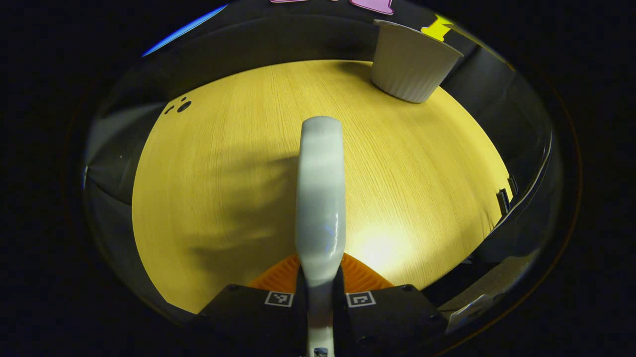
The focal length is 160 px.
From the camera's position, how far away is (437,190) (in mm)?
227

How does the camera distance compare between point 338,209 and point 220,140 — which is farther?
point 220,140

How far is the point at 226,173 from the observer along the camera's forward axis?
0.730 ft

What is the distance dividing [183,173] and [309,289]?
0.29 metres

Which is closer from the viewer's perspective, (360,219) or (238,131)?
(360,219)

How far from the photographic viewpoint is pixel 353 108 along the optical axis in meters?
0.28

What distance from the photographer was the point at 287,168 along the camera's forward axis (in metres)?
0.23

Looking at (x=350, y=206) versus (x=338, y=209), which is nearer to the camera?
(x=338, y=209)

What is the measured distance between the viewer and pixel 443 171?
241 millimetres

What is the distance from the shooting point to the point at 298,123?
0.26m

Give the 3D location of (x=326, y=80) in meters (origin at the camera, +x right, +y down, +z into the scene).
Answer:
(0.023, -0.294, 0.324)

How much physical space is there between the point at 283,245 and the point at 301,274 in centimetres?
9.9

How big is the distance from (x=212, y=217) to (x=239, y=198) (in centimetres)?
5.9

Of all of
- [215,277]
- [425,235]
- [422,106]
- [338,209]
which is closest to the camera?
[338,209]

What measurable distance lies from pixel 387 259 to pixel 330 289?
0.14 meters

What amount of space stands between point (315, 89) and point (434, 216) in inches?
14.91

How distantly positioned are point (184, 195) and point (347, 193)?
0.896 feet

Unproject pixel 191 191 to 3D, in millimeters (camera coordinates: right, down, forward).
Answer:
(-216, 17, 208)

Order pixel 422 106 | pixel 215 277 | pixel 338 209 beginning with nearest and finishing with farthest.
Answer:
pixel 338 209 < pixel 215 277 < pixel 422 106

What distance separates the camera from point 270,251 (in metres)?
0.18

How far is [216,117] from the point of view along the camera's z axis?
0.878 ft

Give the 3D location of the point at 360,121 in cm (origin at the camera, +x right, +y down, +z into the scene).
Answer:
(8.0, -13.1, 27.2)

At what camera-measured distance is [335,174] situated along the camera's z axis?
0.11 meters
